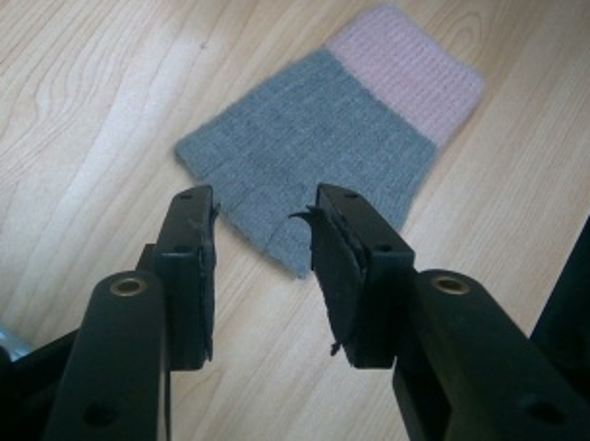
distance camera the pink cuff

9.6in

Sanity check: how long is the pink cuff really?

3.4in

